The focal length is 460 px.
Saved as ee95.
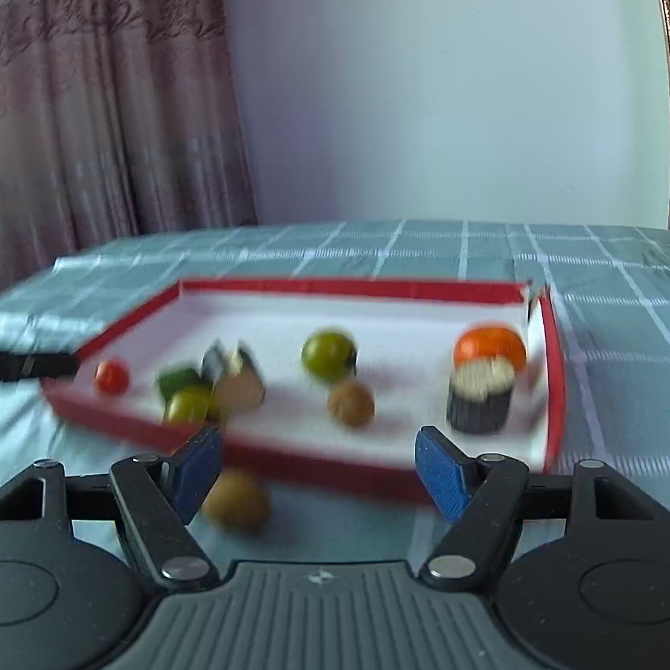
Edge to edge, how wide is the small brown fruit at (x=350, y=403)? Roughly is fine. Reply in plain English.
The small brown fruit at (x=350, y=403): about 27 mm.

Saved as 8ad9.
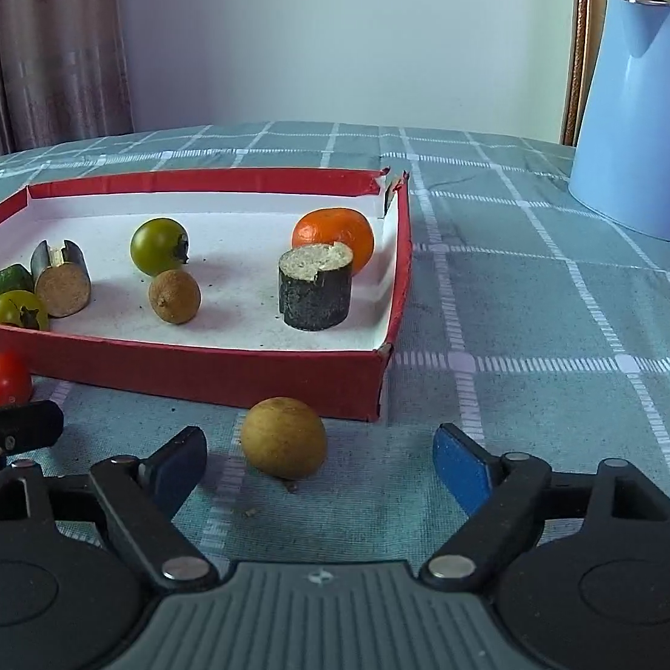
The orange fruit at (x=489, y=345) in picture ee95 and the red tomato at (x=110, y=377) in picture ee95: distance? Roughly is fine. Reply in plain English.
About 249 mm.

